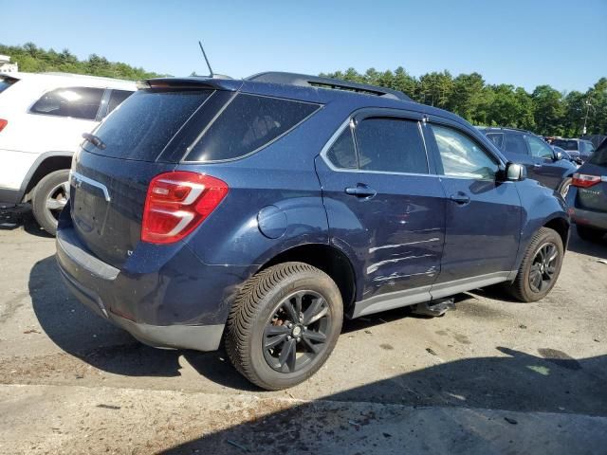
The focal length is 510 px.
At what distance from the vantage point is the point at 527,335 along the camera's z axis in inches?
170

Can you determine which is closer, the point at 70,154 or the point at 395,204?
the point at 395,204

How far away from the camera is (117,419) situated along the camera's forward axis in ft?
8.89

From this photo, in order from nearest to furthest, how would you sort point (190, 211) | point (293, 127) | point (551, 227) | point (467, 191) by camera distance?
1. point (190, 211)
2. point (293, 127)
3. point (467, 191)
4. point (551, 227)

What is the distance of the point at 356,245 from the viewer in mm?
3168

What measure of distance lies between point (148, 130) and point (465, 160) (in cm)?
249

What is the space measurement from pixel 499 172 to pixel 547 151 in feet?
25.3

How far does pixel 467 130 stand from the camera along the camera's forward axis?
4168 mm

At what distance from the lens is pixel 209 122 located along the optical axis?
2752 mm

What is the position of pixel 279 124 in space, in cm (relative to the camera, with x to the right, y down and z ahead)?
(-14, -60, 299)

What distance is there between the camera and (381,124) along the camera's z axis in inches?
138

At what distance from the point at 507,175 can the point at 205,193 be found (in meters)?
2.77

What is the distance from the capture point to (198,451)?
2494 mm

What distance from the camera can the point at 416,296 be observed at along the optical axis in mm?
3756

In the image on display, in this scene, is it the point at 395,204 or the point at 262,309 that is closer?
the point at 262,309

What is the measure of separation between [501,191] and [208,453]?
313 centimetres

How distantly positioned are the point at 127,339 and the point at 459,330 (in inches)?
105

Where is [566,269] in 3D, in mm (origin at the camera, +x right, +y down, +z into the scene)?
(3377, 542, 6543)

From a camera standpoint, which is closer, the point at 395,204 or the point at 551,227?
the point at 395,204

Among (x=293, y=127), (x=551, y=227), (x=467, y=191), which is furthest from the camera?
(x=551, y=227)

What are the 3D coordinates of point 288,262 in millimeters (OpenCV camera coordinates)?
(-88, 207, 3055)

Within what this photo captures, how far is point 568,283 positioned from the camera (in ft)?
19.4

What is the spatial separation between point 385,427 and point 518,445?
71 centimetres
